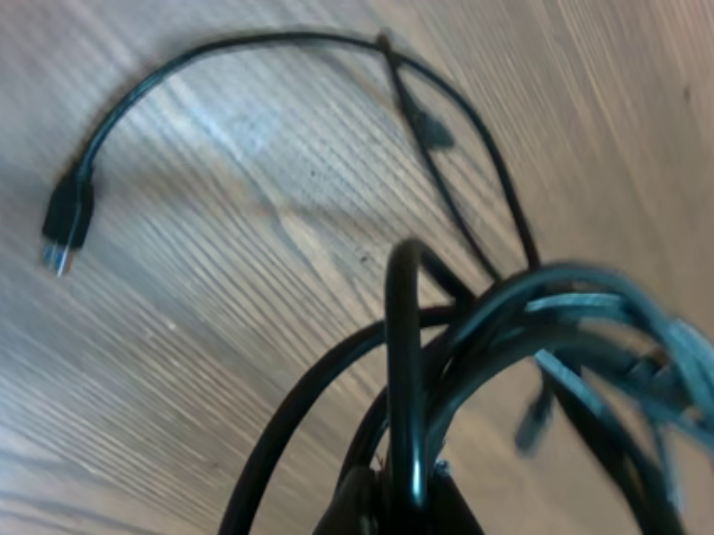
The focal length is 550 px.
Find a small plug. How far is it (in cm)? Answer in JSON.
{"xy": [66, 221], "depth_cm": 23.1}
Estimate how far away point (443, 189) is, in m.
0.332
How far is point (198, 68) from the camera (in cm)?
24.4
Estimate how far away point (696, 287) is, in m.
0.510
